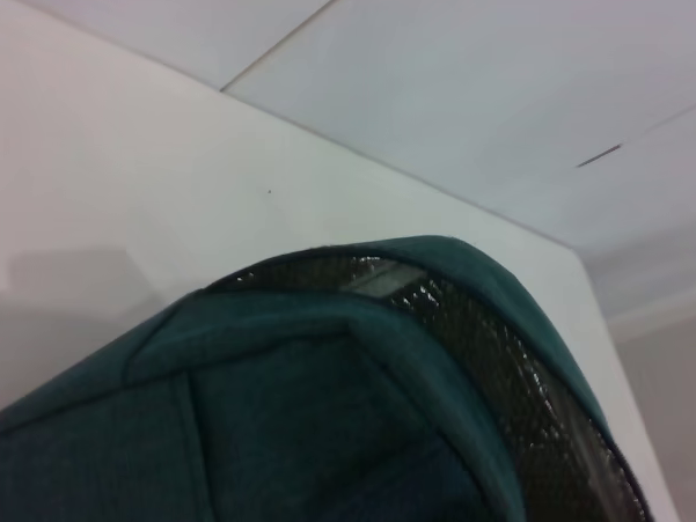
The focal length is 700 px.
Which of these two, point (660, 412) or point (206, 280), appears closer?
point (206, 280)

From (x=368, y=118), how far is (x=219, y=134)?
13.0 cm

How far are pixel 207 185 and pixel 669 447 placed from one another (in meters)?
1.338

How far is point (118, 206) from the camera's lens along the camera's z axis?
351 mm

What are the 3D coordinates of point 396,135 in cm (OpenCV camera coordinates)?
(3.8, -9.8, 55.4)

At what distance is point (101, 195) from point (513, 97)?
327 mm

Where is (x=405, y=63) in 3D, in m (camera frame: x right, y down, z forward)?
(0.038, -0.132, 0.473)

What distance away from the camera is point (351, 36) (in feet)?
1.435

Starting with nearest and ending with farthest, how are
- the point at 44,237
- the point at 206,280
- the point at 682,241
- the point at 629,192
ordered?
1. the point at 44,237
2. the point at 206,280
3. the point at 629,192
4. the point at 682,241

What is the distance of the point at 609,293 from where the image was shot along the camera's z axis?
113.5 cm

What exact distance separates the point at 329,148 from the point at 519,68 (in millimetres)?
148

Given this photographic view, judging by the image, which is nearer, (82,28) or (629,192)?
(82,28)

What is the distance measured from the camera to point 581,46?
19.70 inches

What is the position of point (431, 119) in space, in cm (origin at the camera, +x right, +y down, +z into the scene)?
(6.4, -10.8, 54.3)

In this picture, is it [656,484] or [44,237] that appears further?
[656,484]

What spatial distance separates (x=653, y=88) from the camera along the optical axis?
575mm

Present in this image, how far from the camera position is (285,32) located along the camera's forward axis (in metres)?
0.424

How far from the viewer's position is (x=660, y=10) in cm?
48.2

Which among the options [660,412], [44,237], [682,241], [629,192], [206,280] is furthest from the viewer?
[660,412]

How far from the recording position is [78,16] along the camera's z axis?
0.377m

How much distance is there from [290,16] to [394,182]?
21.1 cm

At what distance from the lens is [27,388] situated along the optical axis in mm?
275

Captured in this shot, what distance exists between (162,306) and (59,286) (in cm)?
5.4
